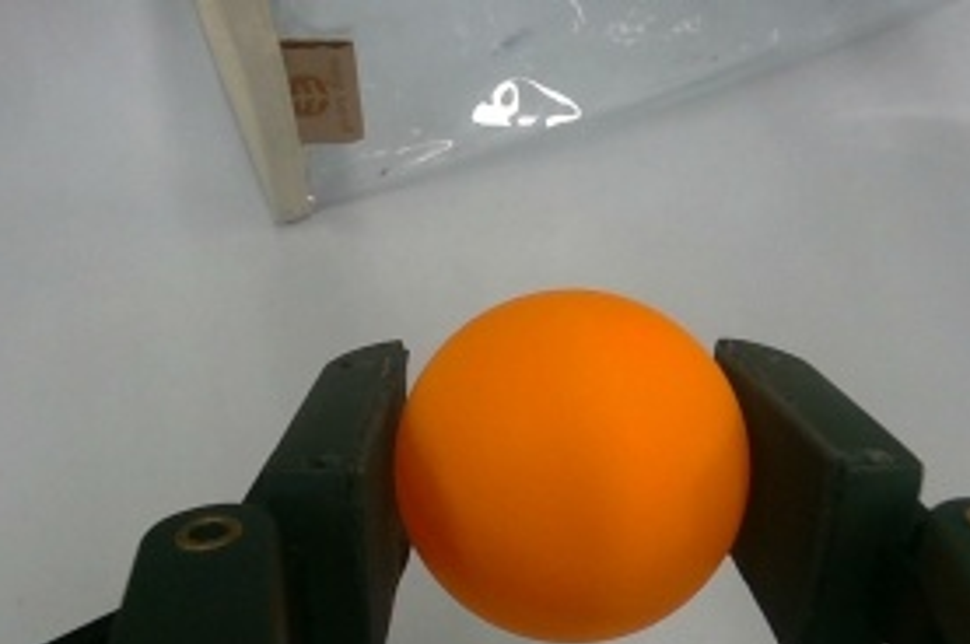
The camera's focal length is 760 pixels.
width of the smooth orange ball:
41 millimeters.
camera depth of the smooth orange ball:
82 millimeters.
